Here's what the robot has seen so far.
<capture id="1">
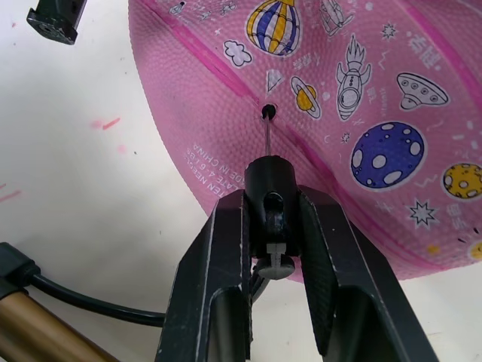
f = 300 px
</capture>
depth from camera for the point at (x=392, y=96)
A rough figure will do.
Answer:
4 inches
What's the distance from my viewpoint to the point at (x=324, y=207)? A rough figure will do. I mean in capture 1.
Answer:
3 inches
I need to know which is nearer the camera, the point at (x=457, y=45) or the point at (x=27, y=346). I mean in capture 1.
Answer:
the point at (x=457, y=45)
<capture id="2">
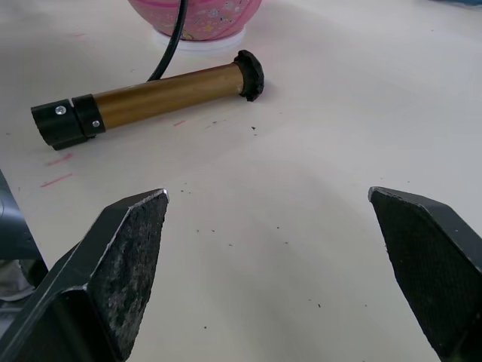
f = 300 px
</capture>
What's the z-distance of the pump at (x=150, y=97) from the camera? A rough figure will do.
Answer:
9 inches
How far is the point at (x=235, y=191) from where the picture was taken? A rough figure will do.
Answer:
8 inches
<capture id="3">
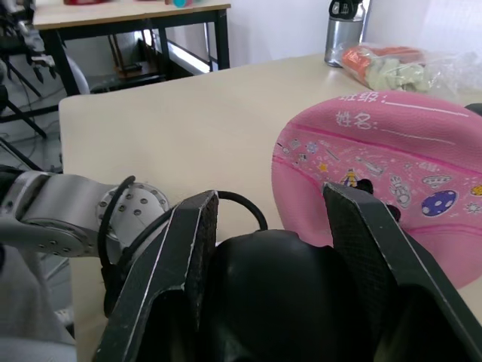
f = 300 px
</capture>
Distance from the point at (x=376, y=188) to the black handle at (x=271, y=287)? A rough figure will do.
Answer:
7 inches
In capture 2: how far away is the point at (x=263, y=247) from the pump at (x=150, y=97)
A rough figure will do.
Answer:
6 inches
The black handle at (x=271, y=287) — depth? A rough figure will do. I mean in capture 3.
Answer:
3 inches
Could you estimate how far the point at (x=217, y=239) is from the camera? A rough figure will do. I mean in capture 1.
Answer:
3 inches
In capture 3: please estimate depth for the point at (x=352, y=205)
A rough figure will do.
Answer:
3 inches
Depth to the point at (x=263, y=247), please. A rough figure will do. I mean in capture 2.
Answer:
7 inches
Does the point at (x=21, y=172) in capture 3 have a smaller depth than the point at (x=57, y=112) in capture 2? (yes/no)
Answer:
no
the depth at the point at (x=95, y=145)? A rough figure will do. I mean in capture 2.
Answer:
9 inches
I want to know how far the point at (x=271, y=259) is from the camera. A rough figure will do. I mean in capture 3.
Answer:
3 inches
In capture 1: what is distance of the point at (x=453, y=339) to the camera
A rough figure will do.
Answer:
6 inches
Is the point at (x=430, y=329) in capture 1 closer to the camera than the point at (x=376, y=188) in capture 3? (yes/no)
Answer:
yes
